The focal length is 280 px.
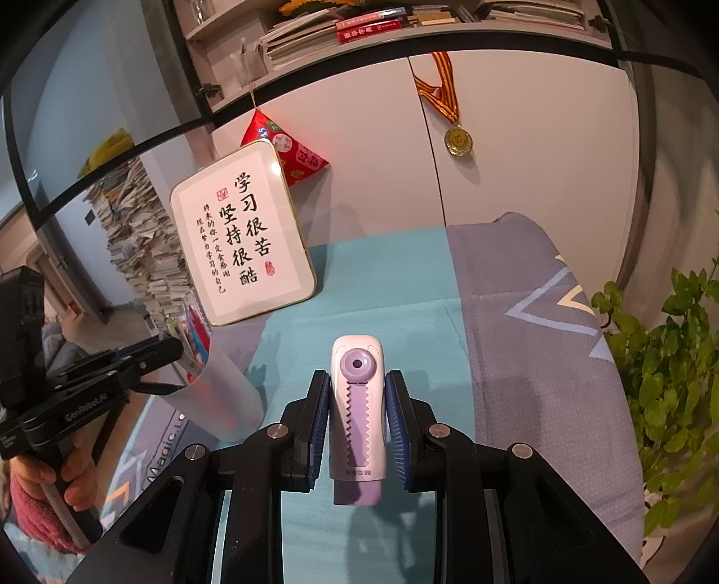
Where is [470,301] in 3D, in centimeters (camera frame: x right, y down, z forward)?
(12.7, -0.6, 29.2)

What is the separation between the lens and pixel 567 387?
18.3 centimetres

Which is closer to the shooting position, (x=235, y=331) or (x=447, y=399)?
(x=447, y=399)

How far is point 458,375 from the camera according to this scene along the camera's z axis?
233 mm

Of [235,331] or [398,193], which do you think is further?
[398,193]

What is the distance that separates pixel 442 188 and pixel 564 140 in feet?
1.020

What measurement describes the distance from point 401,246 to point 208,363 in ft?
1.046

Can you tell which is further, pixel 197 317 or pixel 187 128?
pixel 187 128

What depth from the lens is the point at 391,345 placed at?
28.0 centimetres

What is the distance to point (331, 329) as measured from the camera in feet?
1.060

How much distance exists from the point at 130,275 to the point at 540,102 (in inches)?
72.49

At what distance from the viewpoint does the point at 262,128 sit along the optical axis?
18.27 inches

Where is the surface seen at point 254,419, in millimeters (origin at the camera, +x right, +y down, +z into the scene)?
(-101, 110, 242)

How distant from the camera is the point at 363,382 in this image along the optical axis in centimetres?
11.3

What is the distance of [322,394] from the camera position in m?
0.103

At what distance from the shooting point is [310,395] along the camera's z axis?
0.324ft

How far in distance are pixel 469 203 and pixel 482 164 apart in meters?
0.098

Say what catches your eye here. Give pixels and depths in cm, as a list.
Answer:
- purple-white correction-tape dispenser (357, 413): 10.6 cm
